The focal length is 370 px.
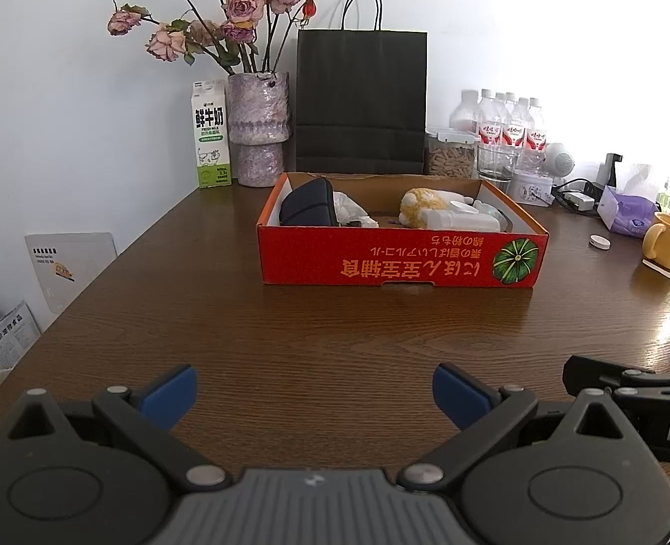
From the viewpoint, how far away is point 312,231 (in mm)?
377

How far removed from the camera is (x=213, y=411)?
25.8 centimetres

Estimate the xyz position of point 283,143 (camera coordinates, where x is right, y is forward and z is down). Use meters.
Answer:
(-0.108, 0.758, -0.275)

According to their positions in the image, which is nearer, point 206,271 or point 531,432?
point 531,432

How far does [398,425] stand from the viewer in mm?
252

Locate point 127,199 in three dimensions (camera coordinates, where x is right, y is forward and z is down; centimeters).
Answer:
(-57.2, 90.4, -20.5)

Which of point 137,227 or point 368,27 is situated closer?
point 368,27

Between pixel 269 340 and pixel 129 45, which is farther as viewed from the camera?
pixel 129 45

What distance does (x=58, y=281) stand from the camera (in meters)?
1.04

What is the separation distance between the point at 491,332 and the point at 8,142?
4.572ft

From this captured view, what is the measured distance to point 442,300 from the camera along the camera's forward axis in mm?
393

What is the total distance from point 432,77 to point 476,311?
0.60 metres

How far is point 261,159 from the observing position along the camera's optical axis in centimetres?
73.9

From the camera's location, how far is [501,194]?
512mm

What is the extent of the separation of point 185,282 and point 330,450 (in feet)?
0.92

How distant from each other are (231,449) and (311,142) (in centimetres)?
61.8

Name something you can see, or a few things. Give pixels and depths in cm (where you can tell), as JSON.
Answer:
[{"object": "milk carton", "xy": [211, 134], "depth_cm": 72.3}, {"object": "red box", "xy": [399, 261], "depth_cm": 39.4}, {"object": "brown table", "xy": [320, 335], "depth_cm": 34.0}, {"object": "white bottle", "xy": [462, 222]}, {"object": "black paper bag", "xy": [362, 102], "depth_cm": 67.3}]

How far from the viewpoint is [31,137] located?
31.79 inches
